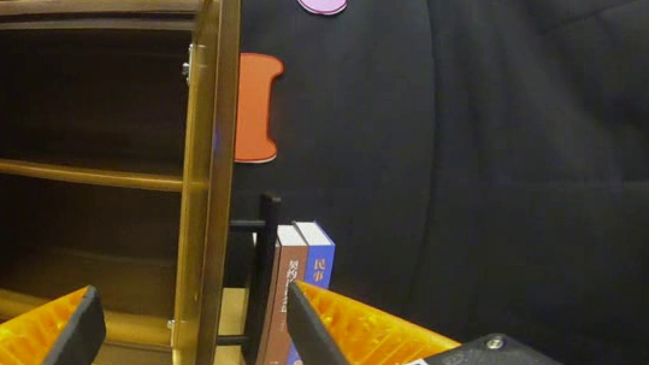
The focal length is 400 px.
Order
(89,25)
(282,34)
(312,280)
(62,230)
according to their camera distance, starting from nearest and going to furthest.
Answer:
(89,25)
(312,280)
(62,230)
(282,34)

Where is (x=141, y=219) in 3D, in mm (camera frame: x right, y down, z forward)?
(-401, 107, 797)

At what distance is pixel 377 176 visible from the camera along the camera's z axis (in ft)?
3.596

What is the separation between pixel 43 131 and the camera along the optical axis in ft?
2.273

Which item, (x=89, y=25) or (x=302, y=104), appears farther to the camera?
(x=302, y=104)

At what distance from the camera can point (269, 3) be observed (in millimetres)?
967

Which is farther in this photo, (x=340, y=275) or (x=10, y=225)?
(x=340, y=275)

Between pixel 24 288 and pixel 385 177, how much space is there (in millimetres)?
940

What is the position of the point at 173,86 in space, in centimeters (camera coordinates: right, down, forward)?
(-31.7, -23.2, 75.1)

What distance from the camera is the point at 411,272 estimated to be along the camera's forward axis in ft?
3.762

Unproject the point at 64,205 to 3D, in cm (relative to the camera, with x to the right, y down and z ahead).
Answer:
(-58.9, 8.5, 74.9)

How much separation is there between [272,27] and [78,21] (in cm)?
66.2

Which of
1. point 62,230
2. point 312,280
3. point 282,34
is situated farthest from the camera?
point 282,34

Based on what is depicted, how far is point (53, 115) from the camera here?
0.692 m

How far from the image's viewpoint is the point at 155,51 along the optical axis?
0.603 meters

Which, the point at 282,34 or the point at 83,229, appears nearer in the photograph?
the point at 83,229

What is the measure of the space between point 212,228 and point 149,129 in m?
0.671

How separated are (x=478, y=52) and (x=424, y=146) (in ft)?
1.124

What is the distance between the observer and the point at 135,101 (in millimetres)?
736

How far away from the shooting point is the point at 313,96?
1.034m

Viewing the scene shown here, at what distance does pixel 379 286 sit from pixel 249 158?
23.13 inches

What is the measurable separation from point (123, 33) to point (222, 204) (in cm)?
42.8

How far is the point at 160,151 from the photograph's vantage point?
76.8cm
